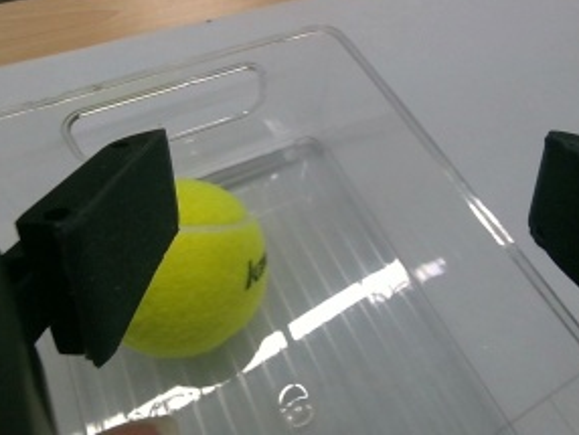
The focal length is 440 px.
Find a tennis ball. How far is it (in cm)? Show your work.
Pixel: (207, 278)
Opposite edges: (180, 356), (234, 197)
Size in pixels = sqrt((234 - 180)^2 + (356 - 197)^2) = 168 px
Physical size: about 5.9 cm
Distance from the camera = focal length * physical size / size in pixels = 440 * 5.9 / 168 = 15.5 cm
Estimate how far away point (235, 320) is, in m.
0.156
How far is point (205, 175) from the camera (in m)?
0.234
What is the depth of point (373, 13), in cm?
33.1
